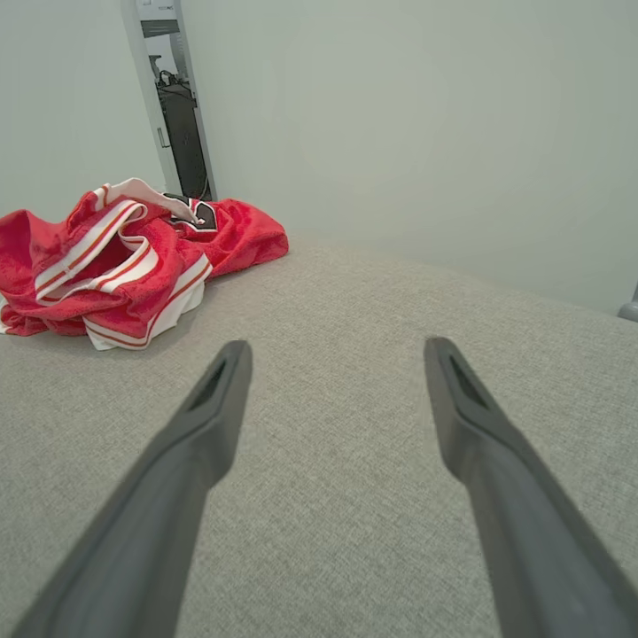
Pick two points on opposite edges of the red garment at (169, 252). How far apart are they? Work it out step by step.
Real size ≈ 26.4 cm
Opposite edges: (1, 302), (274, 221)
Size in pixels = √((274 − 1)² + (302 − 221)²) = 285 px
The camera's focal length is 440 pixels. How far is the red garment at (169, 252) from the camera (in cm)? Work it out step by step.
Depth = focal length × real size / size in pixels = 440 × 26.4 / 285 = 40.8 cm
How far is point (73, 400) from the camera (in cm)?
30.9
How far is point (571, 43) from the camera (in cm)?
52.6
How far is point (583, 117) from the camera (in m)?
0.550
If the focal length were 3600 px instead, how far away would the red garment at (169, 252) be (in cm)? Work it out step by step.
Depth = focal length × real size / size in pixels = 3600 × 26.4 / 285 = 333.5 cm
